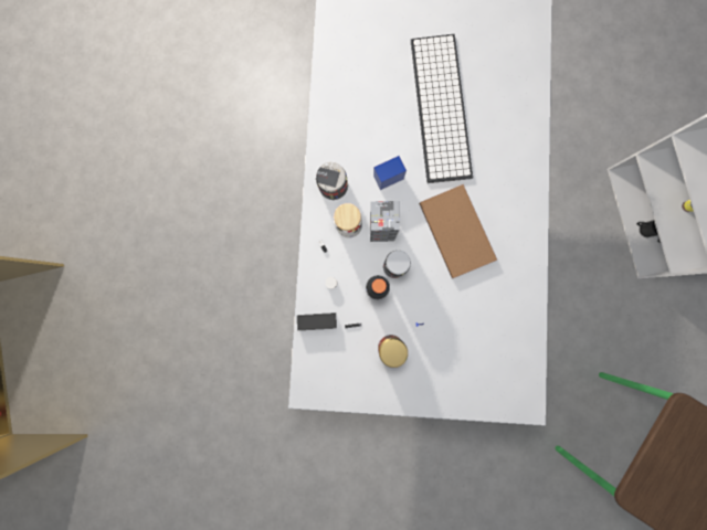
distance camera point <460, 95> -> Roughly 46.0 inches.
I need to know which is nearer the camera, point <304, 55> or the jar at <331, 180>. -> The nearer one is the jar at <331, 180>.
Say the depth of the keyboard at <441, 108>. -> Close to 45.8 inches.
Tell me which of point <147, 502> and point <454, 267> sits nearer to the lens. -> The closer one is point <454, 267>.
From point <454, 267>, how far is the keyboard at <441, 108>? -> Close to 18.0 inches.
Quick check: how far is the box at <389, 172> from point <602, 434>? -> ~62.3 inches
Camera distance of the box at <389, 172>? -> Roughly 42.7 inches.
